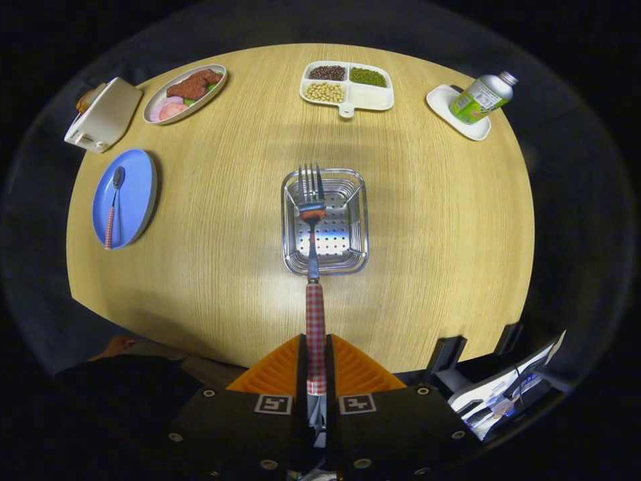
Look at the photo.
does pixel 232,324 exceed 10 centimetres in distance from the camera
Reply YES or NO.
YES
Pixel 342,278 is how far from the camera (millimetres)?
298 millimetres, roughly.
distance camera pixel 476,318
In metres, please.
Roughly 0.300 metres.
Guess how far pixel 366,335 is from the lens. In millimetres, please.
About 299 millimetres from the camera.
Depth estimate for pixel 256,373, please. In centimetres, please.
Looks like 8.4 centimetres.
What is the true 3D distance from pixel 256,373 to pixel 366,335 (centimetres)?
Close to 25.5 centimetres.
